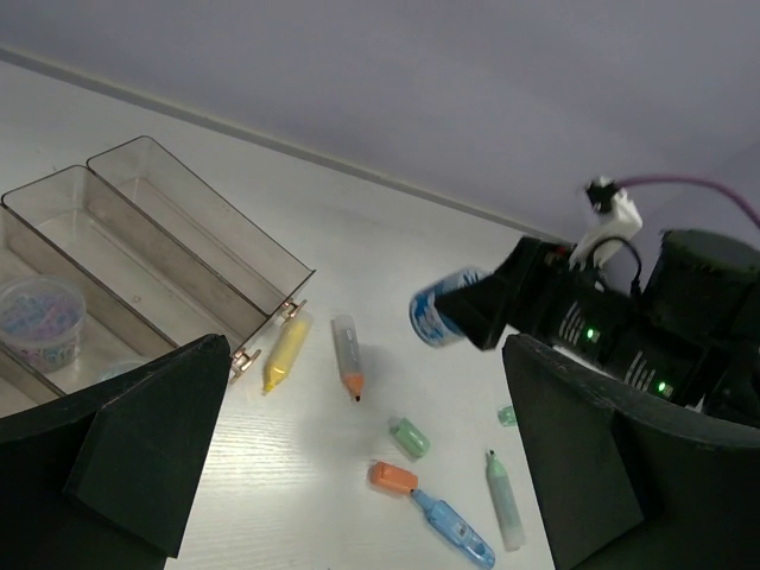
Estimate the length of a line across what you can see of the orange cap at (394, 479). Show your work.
Actual size: about 4.8 cm
Endpoints: (370, 470), (415, 487)
Size in pixels = sqrt((415 - 370)^2 + (487 - 470)^2) = 48 px
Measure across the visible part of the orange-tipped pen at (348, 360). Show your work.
Actual size: about 10.3 cm
Endpoints: (340, 314), (356, 401)
Size in pixels = sqrt((356 - 340)^2 + (401 - 314)^2) = 88 px
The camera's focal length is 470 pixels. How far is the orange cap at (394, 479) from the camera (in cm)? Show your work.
Distance from the camera = focal length * actual size / size in pixels = 470 * 4.8 / 48 = 47.0 cm
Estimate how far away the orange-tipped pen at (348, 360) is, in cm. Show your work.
Distance from the camera = focal length * actual size / size in pixels = 470 * 10.3 / 88 = 55.0 cm
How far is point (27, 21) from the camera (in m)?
0.515
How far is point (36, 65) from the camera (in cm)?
53.0
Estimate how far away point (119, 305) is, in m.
0.374
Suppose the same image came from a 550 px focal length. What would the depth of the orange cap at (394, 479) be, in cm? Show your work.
Distance from the camera = focal length * actual size / size in pixels = 550 * 4.8 / 48 = 55.0 cm
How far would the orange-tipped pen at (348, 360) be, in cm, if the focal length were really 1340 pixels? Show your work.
Distance from the camera = focal length * actual size / size in pixels = 1340 * 10.3 / 88 = 156.8 cm
